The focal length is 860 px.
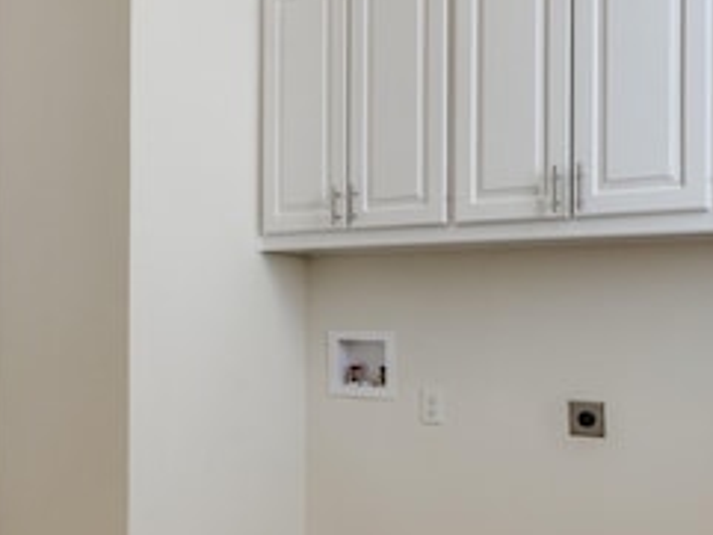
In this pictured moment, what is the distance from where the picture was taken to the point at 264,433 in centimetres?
291

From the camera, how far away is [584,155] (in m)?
2.33

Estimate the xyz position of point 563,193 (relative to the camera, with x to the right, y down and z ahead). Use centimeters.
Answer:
(55, -19, 234)

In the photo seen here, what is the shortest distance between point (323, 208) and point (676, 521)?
1.40 metres

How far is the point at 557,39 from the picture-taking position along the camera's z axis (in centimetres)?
238

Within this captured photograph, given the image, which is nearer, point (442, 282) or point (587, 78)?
point (587, 78)

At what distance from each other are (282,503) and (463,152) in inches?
54.3

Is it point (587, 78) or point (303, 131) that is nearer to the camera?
point (587, 78)

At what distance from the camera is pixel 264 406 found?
2.92 meters

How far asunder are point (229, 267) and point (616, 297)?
3.96ft

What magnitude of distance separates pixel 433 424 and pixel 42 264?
4.46 feet

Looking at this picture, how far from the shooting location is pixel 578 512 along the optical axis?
2.59m

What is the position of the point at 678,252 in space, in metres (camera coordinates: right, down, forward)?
(0.90, -0.03, 2.47)

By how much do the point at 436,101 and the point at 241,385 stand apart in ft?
3.62

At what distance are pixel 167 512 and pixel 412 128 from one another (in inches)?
53.9

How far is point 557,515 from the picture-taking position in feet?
8.59

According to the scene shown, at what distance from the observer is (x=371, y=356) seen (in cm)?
300

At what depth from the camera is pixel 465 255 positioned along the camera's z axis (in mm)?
2805

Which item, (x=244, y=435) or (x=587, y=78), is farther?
(x=244, y=435)

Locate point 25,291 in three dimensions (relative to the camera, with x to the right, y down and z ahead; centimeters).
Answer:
(-105, 8, 266)

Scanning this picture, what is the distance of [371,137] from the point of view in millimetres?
2680
